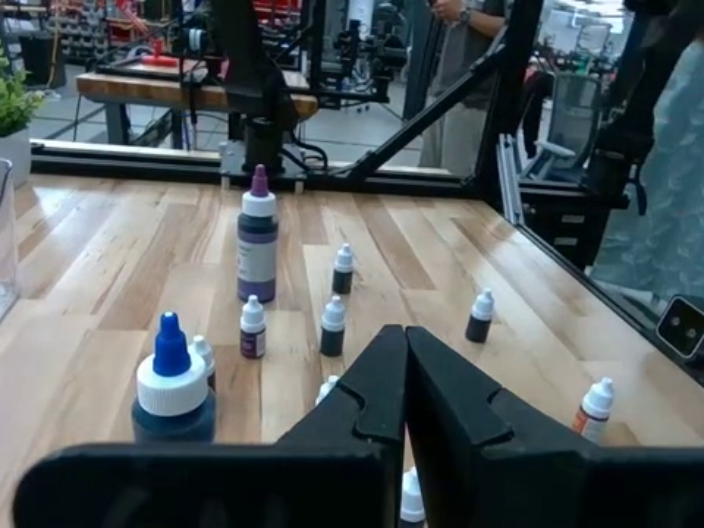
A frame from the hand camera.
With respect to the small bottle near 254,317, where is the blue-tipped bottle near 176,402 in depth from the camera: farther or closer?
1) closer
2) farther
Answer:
1
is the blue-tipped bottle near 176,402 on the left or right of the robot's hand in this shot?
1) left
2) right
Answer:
1
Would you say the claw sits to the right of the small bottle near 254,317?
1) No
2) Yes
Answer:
2
